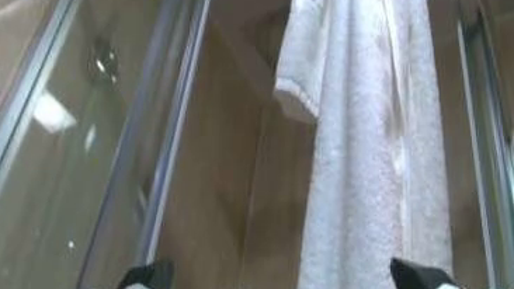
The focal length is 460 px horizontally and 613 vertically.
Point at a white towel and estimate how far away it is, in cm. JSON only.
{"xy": [357, 70], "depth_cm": 49.6}
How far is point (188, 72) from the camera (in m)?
0.71
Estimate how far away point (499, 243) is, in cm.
74.8
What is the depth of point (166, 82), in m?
0.71
